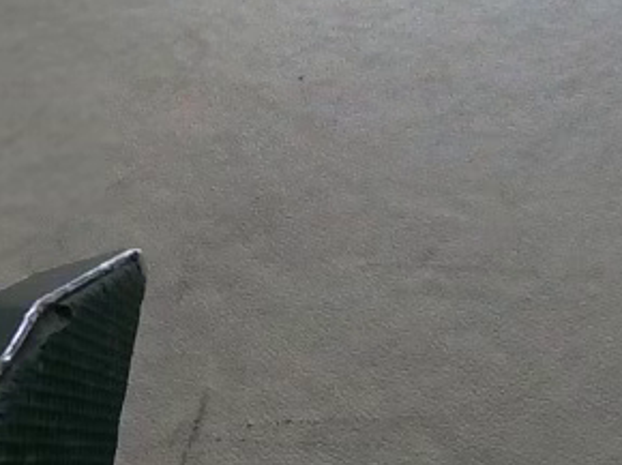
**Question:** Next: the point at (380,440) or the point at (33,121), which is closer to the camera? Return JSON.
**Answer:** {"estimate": "point at (380,440)"}

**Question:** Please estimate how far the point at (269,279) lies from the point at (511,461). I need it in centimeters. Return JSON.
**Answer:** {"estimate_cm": 4.6}

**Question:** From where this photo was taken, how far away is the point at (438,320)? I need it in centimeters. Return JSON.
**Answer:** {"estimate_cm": 12.4}

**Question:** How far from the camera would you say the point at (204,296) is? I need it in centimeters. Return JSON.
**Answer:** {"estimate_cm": 13.4}

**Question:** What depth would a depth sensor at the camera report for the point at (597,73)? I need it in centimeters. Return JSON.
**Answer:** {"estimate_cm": 15.1}

